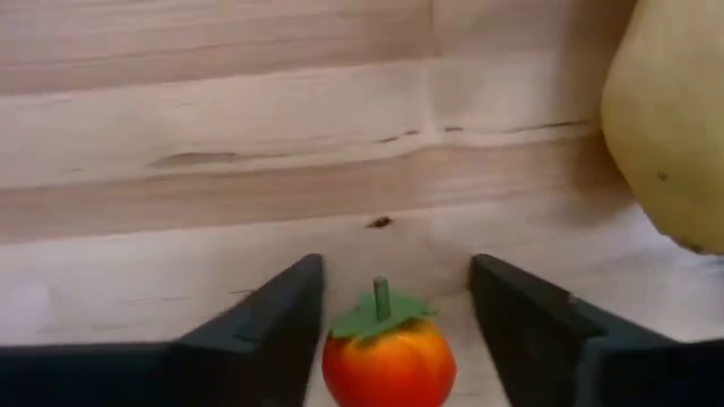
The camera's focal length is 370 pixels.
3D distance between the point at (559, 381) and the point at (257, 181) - 4 inches.
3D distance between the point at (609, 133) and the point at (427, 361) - 3 inches.
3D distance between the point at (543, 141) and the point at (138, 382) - 4 inches.
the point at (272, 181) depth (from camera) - 4 inches.
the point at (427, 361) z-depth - 3 inches.
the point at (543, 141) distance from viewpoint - 4 inches.
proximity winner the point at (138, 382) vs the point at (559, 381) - The point at (138, 382).
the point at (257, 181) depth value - 4 inches.
